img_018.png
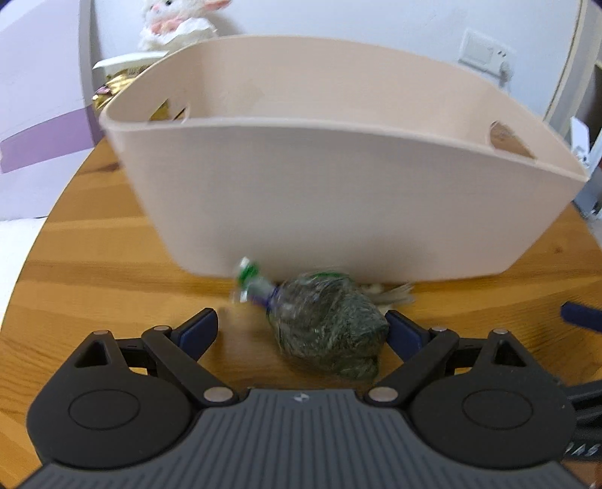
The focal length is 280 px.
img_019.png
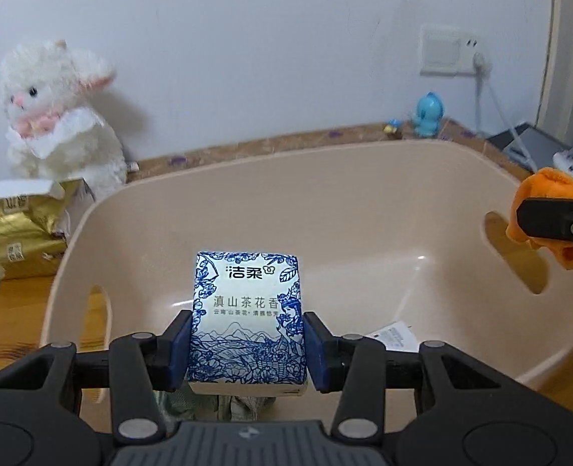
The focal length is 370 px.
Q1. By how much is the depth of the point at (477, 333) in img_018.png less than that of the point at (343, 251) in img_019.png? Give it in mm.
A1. 166 mm

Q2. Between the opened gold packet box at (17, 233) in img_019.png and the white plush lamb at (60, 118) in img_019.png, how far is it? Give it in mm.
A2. approx. 144 mm

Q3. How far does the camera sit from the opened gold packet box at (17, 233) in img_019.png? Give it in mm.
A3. approx. 323 mm

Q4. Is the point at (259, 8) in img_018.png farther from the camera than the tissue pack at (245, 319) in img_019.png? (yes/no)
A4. yes

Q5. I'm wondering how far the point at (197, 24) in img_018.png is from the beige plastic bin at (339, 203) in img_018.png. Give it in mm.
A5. approx. 421 mm

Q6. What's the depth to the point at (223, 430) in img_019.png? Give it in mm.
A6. approx. 60 mm

